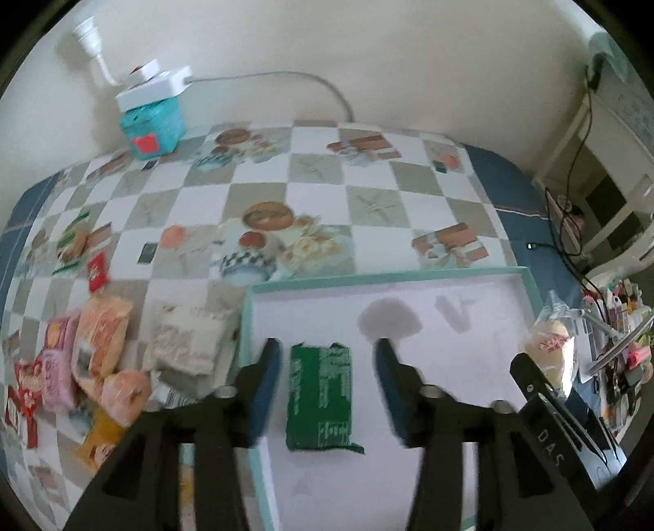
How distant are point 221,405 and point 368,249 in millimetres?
198

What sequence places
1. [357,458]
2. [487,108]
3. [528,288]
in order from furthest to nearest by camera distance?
[487,108] → [528,288] → [357,458]

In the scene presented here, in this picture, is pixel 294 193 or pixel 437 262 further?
pixel 294 193

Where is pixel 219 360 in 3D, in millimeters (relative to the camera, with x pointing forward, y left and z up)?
(165, 78, -58)

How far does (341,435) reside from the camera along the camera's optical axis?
0.14m

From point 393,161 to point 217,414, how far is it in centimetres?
34.2

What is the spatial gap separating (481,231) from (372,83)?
0.27m

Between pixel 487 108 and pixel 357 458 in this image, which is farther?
pixel 487 108

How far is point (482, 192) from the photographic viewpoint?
30.7 cm

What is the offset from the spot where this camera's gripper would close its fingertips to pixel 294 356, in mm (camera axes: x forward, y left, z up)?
(30, 20, -16)

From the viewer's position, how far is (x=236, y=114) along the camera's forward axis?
31.4 centimetres

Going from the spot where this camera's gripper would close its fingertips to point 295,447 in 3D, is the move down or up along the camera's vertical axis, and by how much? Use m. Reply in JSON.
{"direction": "down", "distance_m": 0.073}

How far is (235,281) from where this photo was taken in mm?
210

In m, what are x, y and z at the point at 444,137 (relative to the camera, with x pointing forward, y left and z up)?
(0.354, -0.209, 0.252)

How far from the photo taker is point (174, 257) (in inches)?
8.41

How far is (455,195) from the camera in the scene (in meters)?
0.29

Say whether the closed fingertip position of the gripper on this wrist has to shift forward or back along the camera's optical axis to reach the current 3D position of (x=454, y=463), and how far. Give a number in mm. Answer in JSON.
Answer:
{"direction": "back", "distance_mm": 86}

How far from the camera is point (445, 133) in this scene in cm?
36.4

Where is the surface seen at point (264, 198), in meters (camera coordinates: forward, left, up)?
(0.255, 0.066, 0.089)

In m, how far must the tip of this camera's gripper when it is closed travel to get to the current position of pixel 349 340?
0.07

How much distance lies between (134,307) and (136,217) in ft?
0.39

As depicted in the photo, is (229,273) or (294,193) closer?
(229,273)

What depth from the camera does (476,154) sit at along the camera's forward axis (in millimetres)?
362

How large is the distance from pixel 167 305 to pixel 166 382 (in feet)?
0.21

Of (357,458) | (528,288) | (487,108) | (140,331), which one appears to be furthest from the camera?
(487,108)

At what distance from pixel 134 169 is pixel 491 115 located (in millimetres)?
614

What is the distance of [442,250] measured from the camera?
24.7 cm
